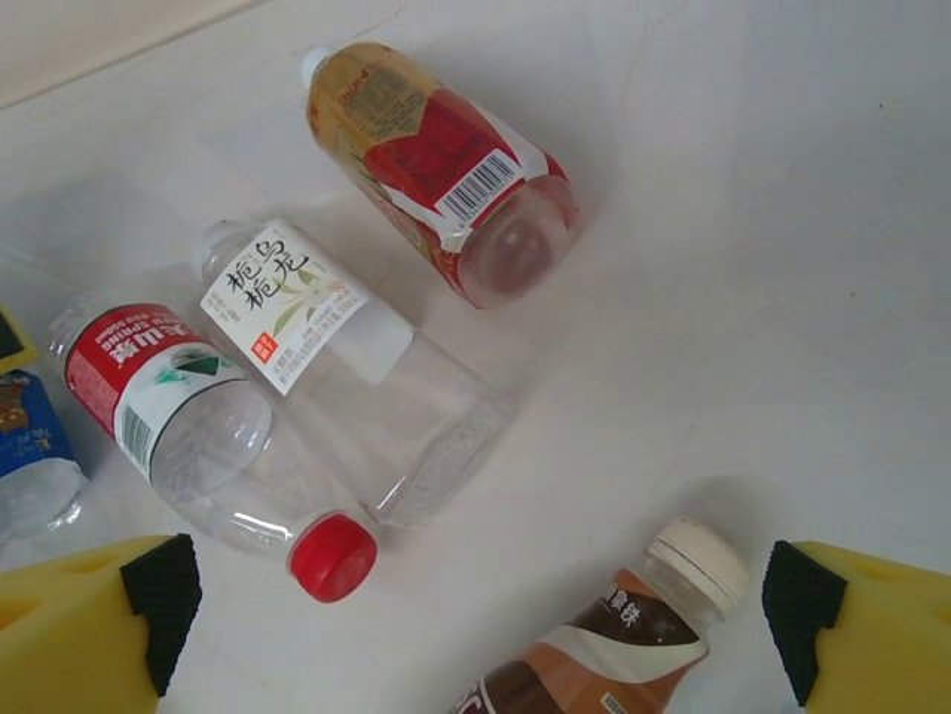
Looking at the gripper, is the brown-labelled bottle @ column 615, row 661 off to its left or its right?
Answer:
right
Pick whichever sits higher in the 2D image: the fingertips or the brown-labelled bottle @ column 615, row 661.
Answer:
the fingertips
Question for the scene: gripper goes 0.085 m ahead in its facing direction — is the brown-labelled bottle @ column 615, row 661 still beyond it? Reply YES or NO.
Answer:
NO
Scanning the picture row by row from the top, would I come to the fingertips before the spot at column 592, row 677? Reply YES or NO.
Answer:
YES
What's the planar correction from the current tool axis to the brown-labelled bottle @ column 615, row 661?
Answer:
0.042 m to the right and 0.092 m down
